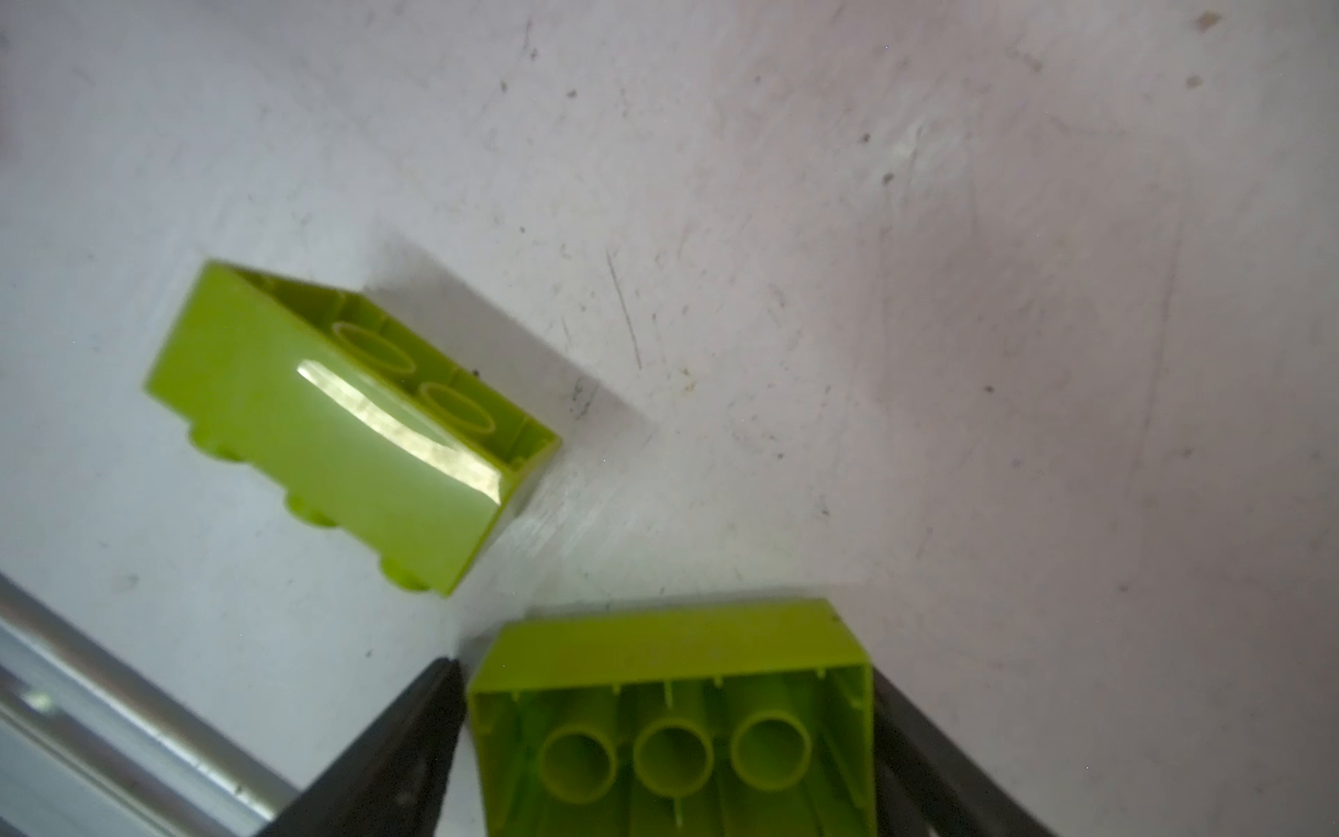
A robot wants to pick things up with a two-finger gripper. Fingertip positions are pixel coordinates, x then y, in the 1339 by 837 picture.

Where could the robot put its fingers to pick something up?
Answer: [[319, 576], [486, 234]]

